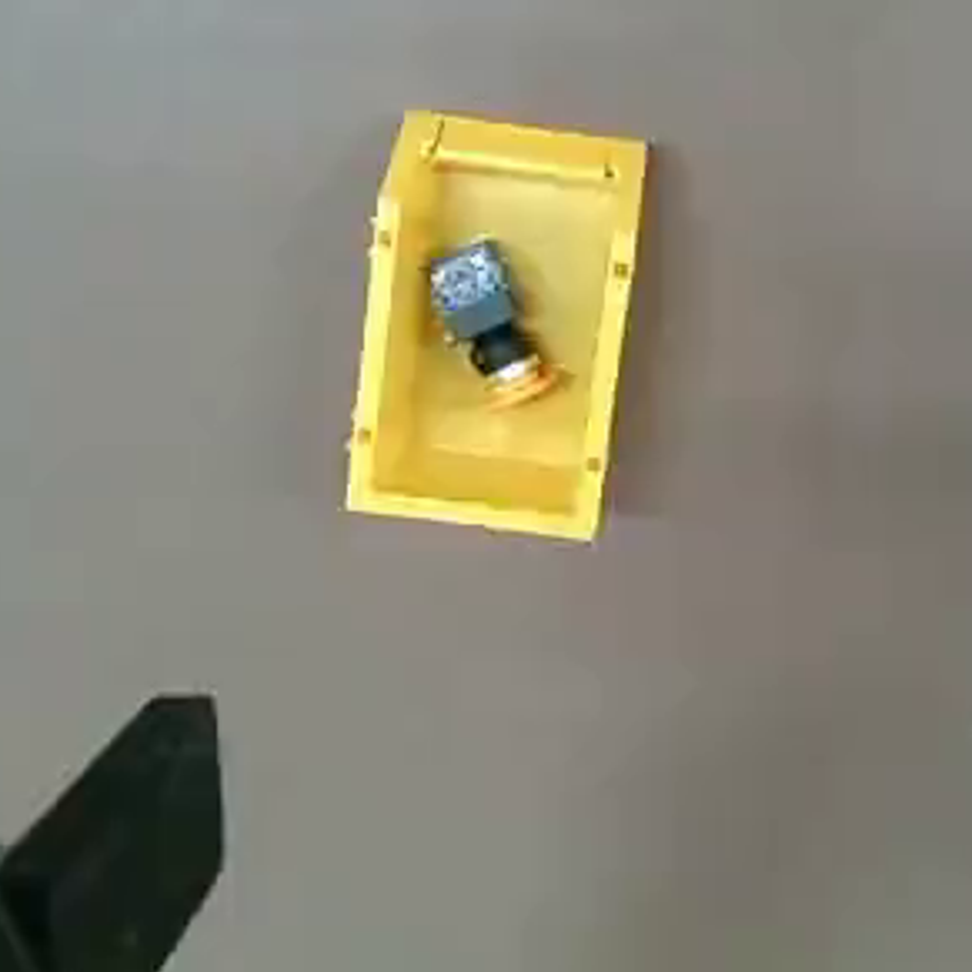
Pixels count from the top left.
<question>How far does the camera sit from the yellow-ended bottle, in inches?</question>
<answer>24.1</answer>
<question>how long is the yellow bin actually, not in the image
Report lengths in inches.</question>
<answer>7.2</answer>
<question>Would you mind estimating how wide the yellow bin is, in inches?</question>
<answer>4.6</answer>
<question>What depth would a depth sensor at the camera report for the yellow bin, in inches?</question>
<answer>24.9</answer>
